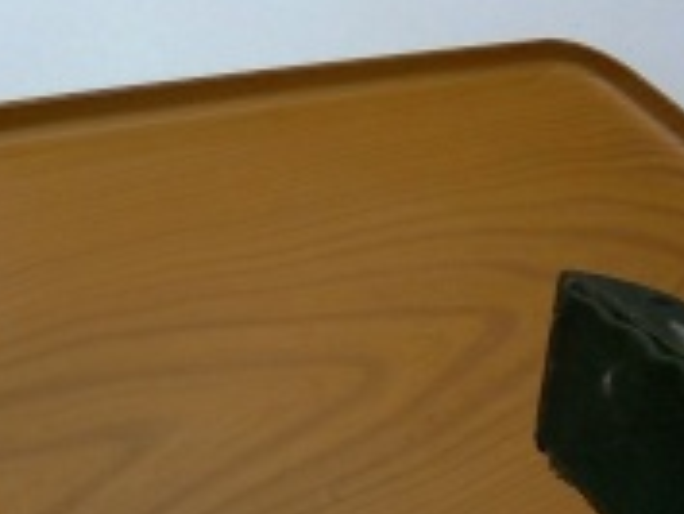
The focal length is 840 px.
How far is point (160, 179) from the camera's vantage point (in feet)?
1.00

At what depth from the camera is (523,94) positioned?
43.6 centimetres

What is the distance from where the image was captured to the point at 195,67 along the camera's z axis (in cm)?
36.4

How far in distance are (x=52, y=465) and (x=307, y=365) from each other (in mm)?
88

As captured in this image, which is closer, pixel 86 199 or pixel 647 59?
pixel 86 199

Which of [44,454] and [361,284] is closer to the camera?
[44,454]

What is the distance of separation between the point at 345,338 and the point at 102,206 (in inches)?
3.72

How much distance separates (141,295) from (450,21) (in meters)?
0.28

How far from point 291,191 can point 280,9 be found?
0.14 m

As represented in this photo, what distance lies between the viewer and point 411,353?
0.944 ft

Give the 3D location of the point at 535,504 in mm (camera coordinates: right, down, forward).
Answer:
(55, 73, 263)

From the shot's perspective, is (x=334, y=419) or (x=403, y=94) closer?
(x=334, y=419)

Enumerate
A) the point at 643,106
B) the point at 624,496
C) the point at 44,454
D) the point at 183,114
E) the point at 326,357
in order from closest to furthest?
1. the point at 624,496
2. the point at 44,454
3. the point at 326,357
4. the point at 183,114
5. the point at 643,106

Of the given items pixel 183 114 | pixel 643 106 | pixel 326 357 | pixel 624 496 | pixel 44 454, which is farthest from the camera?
pixel 643 106

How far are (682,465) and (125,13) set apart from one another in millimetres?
348

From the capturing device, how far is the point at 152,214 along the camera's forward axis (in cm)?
29.0

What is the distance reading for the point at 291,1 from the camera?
1.417 ft

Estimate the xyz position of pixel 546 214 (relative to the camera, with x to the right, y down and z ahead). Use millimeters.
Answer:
(81, -17, 369)

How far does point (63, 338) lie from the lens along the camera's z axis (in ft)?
0.79

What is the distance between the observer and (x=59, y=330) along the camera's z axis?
0.24 metres

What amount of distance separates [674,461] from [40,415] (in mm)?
182

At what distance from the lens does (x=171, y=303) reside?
0.871 feet

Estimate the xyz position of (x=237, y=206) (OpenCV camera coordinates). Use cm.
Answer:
(-3.9, -1.8, 30.7)
